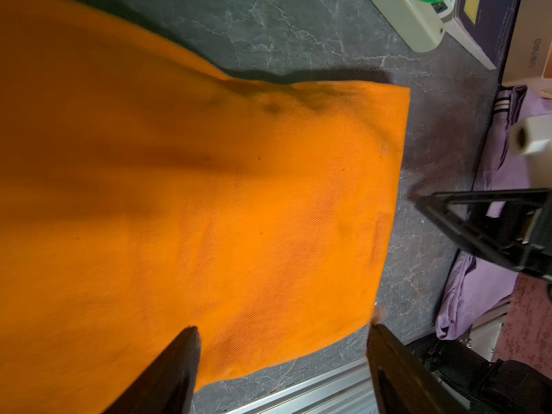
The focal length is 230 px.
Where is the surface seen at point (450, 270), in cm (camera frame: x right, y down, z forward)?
(29.8, 10.2, 38.4)

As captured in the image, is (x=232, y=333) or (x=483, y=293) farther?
(x=483, y=293)

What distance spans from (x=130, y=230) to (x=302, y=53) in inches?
6.79

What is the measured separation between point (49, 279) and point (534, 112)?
1.894 feet

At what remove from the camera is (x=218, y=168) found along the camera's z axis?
14.4 cm

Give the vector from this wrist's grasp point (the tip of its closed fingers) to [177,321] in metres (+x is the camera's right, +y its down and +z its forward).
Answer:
(-0.067, 0.019, 0.056)

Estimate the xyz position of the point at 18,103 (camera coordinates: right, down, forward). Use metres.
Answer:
(-0.118, -0.045, 0.110)

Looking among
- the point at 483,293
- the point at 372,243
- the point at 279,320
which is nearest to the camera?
the point at 279,320

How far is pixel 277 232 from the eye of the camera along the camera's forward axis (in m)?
0.166

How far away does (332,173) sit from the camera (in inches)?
6.98

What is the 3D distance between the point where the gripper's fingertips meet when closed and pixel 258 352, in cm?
11.1

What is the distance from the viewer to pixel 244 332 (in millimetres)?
176

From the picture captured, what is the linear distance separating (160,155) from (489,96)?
17.24 inches

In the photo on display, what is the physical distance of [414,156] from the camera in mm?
277

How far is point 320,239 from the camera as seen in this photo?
18.3cm

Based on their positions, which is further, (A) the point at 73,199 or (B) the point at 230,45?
(B) the point at 230,45

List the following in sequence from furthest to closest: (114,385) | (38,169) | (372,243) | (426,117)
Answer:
(426,117), (372,243), (114,385), (38,169)

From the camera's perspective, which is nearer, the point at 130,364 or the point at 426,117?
the point at 130,364

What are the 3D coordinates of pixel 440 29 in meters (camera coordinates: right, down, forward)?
(0.156, -0.157, 0.212)

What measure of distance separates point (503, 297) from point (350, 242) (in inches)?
20.66

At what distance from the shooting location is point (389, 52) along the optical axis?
223 millimetres

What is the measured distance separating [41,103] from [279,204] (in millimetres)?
131

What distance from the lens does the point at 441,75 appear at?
266mm

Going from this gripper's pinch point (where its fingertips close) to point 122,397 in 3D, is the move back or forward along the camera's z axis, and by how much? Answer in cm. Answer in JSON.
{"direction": "back", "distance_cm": 3.2}

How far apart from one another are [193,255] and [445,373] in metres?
0.463

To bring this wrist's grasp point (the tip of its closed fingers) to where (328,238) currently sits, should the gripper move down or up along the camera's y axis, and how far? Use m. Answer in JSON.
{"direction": "up", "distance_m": 0.026}

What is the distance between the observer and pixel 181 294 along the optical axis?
0.149 metres
